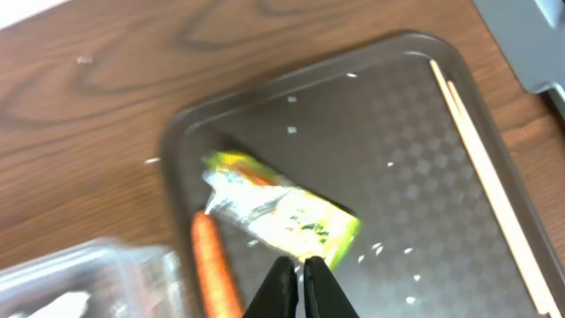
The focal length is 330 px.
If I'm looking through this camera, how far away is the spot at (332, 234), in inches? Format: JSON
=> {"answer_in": 11.2}
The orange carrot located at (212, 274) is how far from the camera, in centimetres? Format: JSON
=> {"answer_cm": 27.6}
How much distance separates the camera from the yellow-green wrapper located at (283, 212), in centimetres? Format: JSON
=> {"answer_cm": 28.9}
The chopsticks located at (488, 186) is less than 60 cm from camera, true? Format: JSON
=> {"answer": true}
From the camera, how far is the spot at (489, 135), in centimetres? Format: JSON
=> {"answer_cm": 29.1}
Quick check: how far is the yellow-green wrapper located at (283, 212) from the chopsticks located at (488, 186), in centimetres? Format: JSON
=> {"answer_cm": 18.6}
